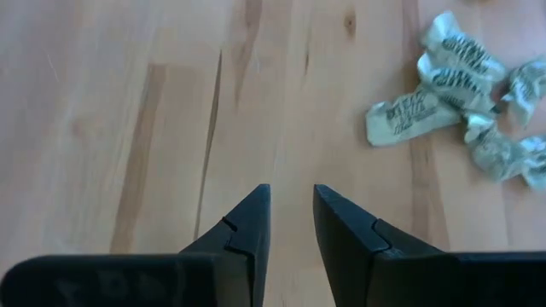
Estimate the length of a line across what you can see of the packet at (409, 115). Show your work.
True size ~ 2.5 cm
Opposite edges: (403, 96), (416, 135)
Size in pixels = sqrt((416 - 403)**2 + (135 - 96)**2) = 41 px
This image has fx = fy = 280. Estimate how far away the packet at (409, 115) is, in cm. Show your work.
Distance = focal length * true size / size in pixels = 280 * 2.5 / 41 = 17.1 cm
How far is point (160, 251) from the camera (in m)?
0.147
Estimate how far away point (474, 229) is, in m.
0.155
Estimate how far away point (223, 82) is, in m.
0.173
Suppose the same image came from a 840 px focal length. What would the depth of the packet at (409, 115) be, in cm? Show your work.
Distance = focal length * true size / size in pixels = 840 * 2.5 / 41 = 51.2 cm
